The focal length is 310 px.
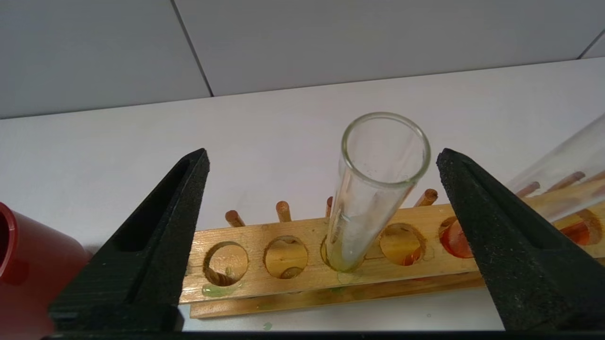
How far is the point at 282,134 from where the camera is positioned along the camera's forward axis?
312 mm

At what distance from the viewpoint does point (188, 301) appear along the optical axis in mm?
148

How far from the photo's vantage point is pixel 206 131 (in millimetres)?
318

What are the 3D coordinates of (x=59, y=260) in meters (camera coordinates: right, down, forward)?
(-0.153, 0.060, 0.193)

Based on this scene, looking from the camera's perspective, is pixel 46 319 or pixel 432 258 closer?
pixel 432 258

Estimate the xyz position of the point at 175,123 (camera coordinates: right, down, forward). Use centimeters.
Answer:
(-13.4, -4.8, 32.7)

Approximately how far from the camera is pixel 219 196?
27.9 centimetres

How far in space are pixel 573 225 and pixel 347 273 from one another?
0.123m

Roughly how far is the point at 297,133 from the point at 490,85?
0.729ft

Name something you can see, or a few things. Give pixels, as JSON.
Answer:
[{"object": "yellow tube", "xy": [373, 189]}]

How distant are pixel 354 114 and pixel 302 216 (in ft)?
0.417

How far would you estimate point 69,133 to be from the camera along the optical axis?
0.328 m

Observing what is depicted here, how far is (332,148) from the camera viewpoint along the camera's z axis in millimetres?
301

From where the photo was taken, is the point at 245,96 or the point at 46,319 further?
the point at 245,96

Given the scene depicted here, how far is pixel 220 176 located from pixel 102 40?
15.8 centimetres

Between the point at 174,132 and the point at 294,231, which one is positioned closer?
the point at 294,231

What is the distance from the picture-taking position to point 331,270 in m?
0.152

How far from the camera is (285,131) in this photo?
0.314 metres
